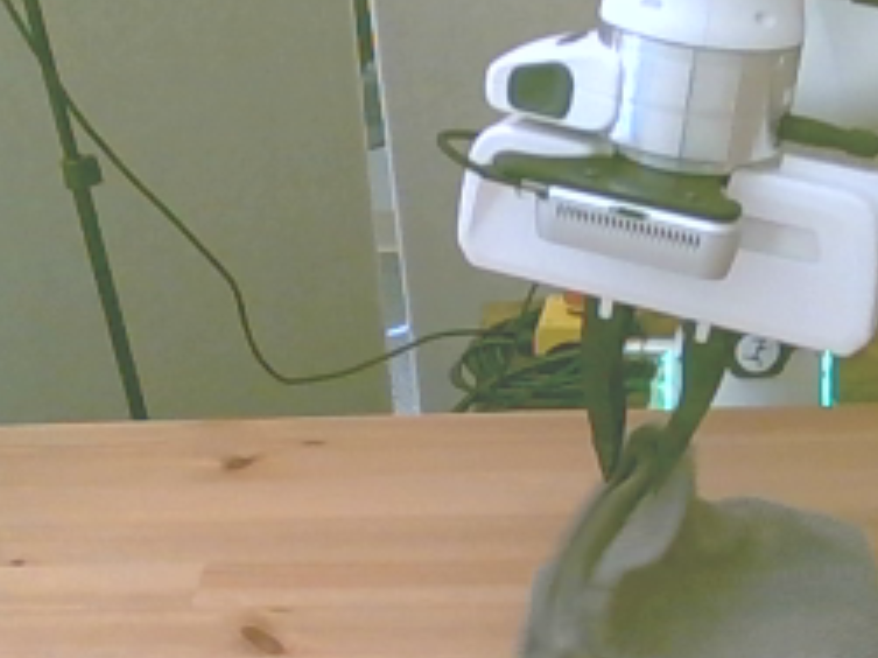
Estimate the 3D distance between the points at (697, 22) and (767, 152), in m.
0.070
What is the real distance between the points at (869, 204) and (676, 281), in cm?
9.3
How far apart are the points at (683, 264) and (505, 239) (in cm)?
8.8
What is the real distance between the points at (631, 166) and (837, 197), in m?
0.089
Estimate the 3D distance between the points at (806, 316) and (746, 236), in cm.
4.4
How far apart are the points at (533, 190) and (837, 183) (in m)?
0.140
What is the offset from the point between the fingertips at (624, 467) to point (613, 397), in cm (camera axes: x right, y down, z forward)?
-0.7, -3.3, -2.8
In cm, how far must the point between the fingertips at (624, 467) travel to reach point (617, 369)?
5.9
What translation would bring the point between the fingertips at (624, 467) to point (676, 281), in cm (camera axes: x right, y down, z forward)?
2.0, -8.2, -7.6
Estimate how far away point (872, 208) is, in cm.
57.9
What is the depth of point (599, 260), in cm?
63.2
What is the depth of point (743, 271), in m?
0.608
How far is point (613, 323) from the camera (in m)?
0.652
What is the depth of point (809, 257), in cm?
59.4
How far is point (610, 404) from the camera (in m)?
0.672
